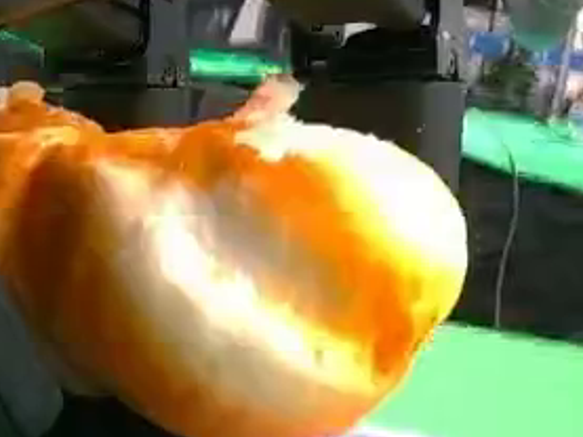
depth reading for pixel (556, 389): 40.5cm
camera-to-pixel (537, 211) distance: 88.4cm
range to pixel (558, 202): 87.9cm
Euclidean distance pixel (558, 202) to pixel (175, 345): 83.7cm
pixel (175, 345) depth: 9.9cm
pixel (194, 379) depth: 9.9cm
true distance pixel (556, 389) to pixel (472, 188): 50.4cm
